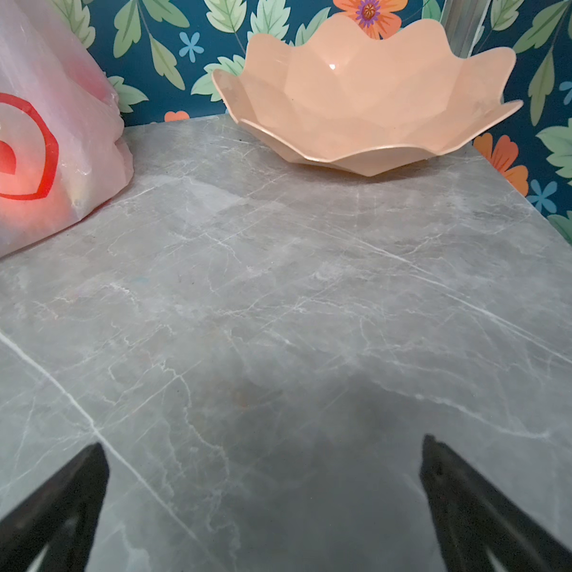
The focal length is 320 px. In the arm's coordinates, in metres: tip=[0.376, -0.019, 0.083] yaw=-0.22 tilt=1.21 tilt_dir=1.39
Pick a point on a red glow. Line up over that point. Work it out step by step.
Red glow: at (17, 190)
Spot straight below the gripper: (272, 505)
Error right in the picture ~ -0.178 m
Error up in the picture ~ 0.174 m
Picture right, in the arm's axes = (cos(yaw), sin(yaw)) = (cos(-0.22), sin(-0.22)) = (0.976, -0.218)
Picture up, in the arm's axes = (-sin(yaw), cos(yaw)) = (0.218, 0.976)
Move = error right * picture right + error up * picture up = -0.178 * (0.976, -0.218) + 0.174 * (0.218, 0.976) = (-0.136, 0.209) m
Goal = tip + move = (0.376, -0.019) + (-0.136, 0.209) = (0.240, 0.190) m
Distance to move = sqrt((-0.136)**2 + 0.209**2) = 0.249 m
Lined up before moving (within 0.02 m)? 0.249 >= 0.02, so no
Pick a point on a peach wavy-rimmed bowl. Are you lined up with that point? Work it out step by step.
Peach wavy-rimmed bowl: at (364, 98)
Spot straight below the gripper: (272, 505)
Error right in the picture ~ 0.111 m
Error up in the picture ~ 0.347 m
Picture right, in the arm's axes = (cos(yaw), sin(yaw)) = (cos(-0.22), sin(-0.22)) = (0.976, -0.218)
Picture up, in the arm's axes = (-sin(yaw), cos(yaw)) = (0.218, 0.976)
Move = error right * picture right + error up * picture up = 0.111 * (0.976, -0.218) + 0.347 * (0.218, 0.976) = (0.184, 0.314) m
Goal = tip + move = (0.376, -0.019) + (0.184, 0.314) = (0.560, 0.295) m
Distance to move = sqrt(0.184**2 + 0.314**2) = 0.364 m
Lined up (within 0.02 m)? 0.364 >= 0.02, so no
